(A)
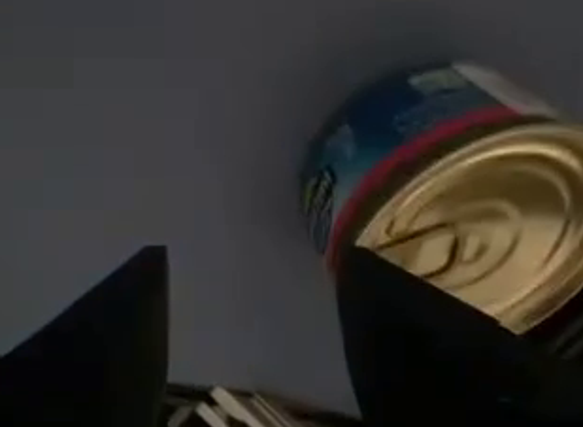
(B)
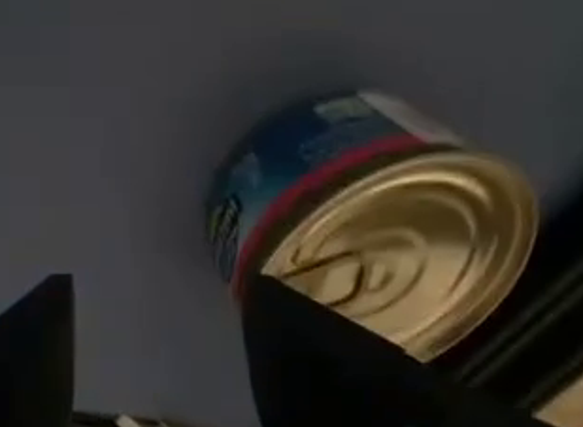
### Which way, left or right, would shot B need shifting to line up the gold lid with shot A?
Right.

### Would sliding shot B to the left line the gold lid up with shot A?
No.

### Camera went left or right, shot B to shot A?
Left.

